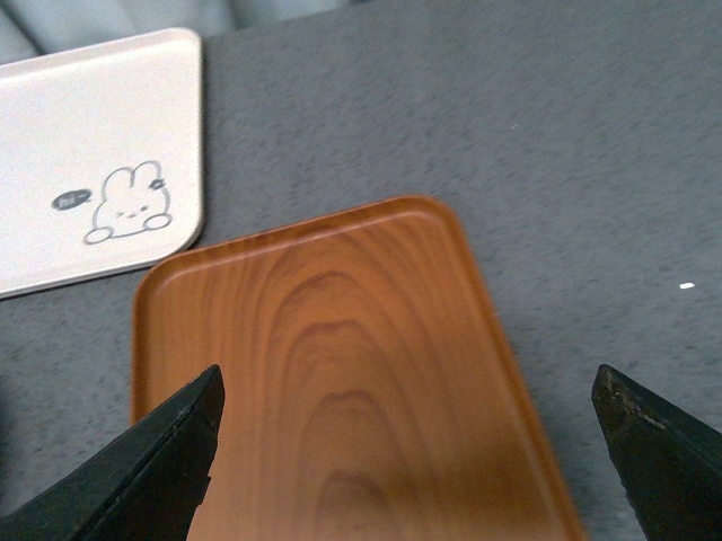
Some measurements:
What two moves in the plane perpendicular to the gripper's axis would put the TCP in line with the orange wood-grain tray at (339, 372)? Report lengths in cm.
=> Left by 2.1cm, down by 10.9cm.
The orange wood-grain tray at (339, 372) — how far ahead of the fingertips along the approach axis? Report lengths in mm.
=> 121mm.
